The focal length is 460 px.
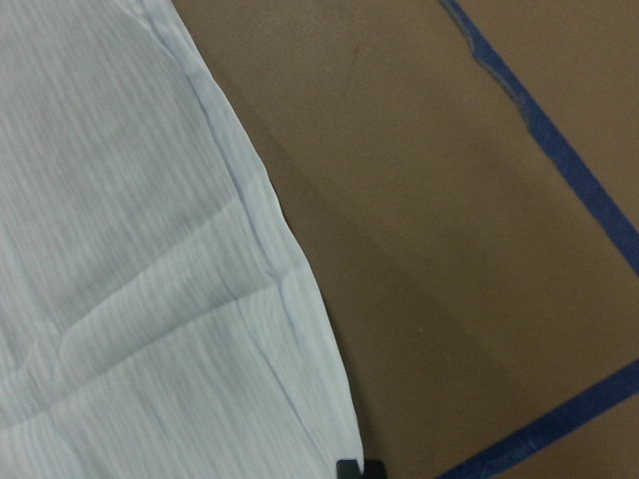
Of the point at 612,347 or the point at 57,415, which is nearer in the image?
the point at 612,347

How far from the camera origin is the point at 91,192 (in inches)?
8.87

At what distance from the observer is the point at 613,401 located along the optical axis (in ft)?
0.57

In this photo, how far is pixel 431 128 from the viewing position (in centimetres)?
20.0

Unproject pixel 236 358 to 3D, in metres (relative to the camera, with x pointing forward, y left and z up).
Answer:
(0.201, 0.037, -0.053)

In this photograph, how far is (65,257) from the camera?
0.733 ft

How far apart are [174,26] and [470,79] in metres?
0.14

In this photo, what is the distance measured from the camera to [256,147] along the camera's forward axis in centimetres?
21.3

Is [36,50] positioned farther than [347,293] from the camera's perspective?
Yes

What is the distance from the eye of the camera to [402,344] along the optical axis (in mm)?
191

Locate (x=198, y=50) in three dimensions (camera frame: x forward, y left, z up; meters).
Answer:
(0.225, 0.060, 0.092)

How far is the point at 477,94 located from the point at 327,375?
0.14 metres

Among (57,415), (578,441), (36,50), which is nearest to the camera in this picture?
(578,441)

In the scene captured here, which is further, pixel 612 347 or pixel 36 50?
pixel 36 50

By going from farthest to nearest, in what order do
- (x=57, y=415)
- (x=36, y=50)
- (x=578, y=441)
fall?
(x=36, y=50), (x=57, y=415), (x=578, y=441)

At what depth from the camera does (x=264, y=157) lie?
212 millimetres

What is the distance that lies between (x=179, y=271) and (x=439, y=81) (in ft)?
0.47

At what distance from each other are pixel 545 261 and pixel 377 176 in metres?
0.08

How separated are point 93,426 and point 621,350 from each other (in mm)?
225

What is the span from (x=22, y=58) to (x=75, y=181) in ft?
0.25

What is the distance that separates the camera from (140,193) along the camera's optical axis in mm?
220

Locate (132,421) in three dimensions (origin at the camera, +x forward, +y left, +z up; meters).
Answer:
(0.206, 0.084, -0.082)

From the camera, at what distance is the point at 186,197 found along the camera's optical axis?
0.708 feet
